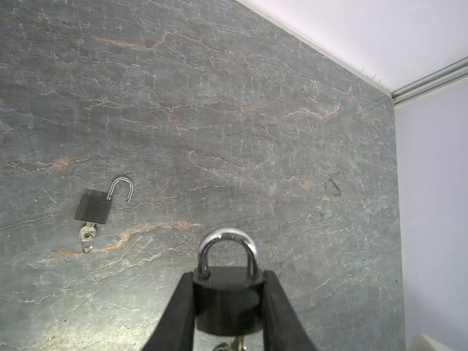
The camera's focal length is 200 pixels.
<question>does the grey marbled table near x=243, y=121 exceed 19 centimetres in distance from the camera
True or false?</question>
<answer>True</answer>
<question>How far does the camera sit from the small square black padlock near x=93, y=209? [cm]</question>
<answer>Estimated at 22.5 centimetres.</answer>
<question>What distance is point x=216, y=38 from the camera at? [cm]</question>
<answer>Roughly 35.0 centimetres from the viewpoint.</answer>
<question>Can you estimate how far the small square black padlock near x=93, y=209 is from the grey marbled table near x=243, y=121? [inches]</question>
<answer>About 10.1 inches apart.</answer>
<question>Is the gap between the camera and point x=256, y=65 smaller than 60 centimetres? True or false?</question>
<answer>True</answer>
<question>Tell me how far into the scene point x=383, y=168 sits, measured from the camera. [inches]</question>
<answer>Point x=383, y=168 sits about 20.2 inches away.</answer>
